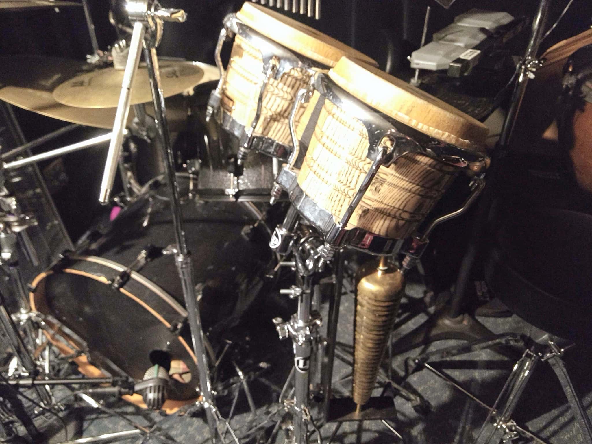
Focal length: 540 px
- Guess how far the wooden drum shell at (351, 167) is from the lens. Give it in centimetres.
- 76.9 cm
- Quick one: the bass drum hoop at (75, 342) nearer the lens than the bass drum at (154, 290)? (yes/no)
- No
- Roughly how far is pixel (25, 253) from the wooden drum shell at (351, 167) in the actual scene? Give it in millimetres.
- 1079 mm
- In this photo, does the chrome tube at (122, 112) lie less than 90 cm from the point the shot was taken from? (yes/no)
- Yes
